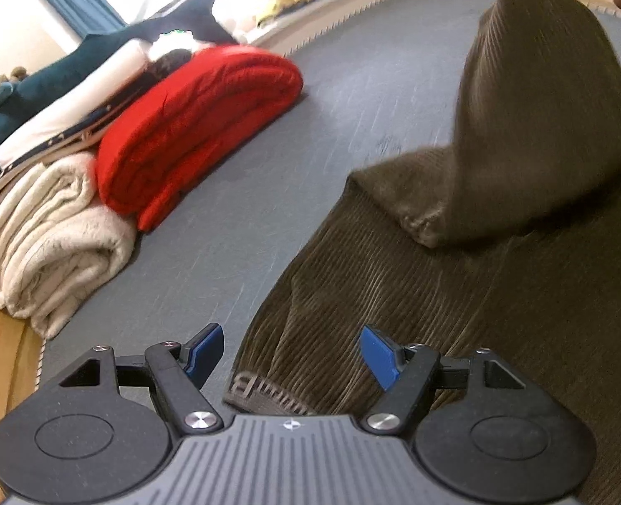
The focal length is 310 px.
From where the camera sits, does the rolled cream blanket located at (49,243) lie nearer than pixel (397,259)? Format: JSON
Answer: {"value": false}
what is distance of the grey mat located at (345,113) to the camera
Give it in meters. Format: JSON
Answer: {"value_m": 0.611}
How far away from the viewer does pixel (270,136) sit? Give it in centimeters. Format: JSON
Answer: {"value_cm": 72.4}
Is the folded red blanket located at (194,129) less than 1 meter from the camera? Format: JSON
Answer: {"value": true}
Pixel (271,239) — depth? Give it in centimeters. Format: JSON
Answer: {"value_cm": 48.1}
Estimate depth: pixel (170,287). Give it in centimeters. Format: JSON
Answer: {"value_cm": 55.5}
